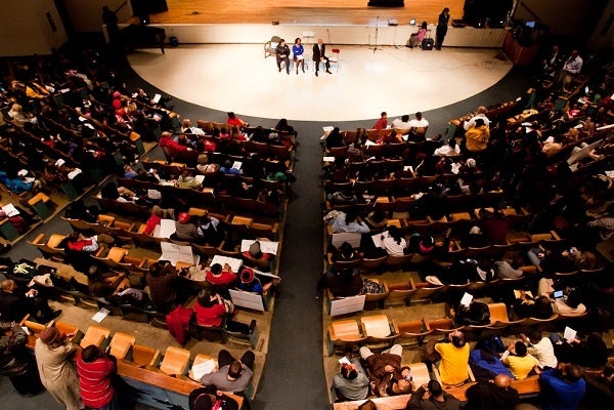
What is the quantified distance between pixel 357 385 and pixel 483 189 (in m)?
4.81

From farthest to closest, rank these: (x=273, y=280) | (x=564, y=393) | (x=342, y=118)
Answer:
(x=342, y=118)
(x=273, y=280)
(x=564, y=393)

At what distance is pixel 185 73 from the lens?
13.5 metres

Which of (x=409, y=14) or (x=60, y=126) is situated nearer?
(x=60, y=126)

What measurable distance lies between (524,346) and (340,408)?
8.36 ft

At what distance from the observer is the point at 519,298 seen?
5.90 metres

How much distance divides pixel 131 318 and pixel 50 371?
5.69ft

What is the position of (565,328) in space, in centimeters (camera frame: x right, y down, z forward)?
(392, 187, 580)

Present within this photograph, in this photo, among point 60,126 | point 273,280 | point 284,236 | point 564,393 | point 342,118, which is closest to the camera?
point 564,393

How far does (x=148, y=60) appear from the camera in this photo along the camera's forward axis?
14320 millimetres

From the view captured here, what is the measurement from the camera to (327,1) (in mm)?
16672

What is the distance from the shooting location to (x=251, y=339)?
18.4ft

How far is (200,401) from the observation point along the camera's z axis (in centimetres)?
407

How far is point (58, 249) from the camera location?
6.59 meters

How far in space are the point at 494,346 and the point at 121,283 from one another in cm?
581

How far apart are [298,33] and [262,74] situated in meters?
2.68

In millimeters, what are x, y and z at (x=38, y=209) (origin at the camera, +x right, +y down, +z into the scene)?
(-5517, 95, 7852)

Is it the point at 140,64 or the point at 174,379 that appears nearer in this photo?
the point at 174,379

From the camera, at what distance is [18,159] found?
28.3 ft

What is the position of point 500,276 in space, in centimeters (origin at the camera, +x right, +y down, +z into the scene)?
(308, 113, 607)

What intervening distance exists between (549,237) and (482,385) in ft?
12.3

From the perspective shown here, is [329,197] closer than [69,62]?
Yes

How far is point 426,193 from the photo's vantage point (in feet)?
25.7
